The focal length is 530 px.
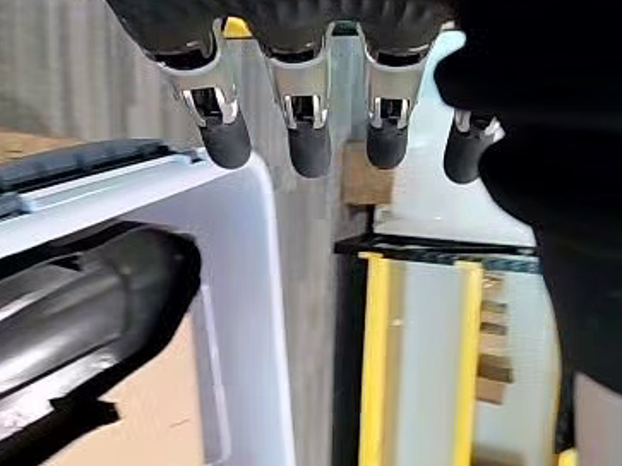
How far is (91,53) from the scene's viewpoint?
0.756m

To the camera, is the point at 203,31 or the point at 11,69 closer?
the point at 203,31

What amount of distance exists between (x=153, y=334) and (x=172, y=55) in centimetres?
30.8

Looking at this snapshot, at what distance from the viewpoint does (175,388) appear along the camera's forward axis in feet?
1.462

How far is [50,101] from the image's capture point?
708mm

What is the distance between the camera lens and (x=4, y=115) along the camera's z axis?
25.78 inches

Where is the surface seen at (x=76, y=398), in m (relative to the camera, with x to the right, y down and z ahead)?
(-0.152, 0.108, 0.348)

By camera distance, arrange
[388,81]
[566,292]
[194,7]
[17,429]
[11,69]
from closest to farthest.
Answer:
1. [566,292]
2. [194,7]
3. [388,81]
4. [17,429]
5. [11,69]

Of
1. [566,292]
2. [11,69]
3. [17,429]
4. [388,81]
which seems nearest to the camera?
[566,292]

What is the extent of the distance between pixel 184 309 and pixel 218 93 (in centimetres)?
28.7

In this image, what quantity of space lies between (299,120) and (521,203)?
0.114 m

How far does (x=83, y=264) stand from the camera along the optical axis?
1.094 feet

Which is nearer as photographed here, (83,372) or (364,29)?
(364,29)

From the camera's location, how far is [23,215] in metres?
0.235

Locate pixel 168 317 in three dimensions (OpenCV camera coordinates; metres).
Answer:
(-0.107, 0.065, 0.405)

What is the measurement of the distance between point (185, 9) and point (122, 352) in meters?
0.325

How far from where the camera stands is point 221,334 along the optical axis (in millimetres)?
513

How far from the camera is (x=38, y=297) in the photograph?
1.020 feet

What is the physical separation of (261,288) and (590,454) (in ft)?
1.438

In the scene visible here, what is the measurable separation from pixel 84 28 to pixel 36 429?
581 mm

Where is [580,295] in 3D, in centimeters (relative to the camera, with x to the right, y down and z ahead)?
(3.2, 0.7, 6.2)

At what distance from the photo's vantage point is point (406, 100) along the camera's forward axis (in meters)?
0.159

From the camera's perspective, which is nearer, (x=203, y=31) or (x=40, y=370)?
(x=203, y=31)
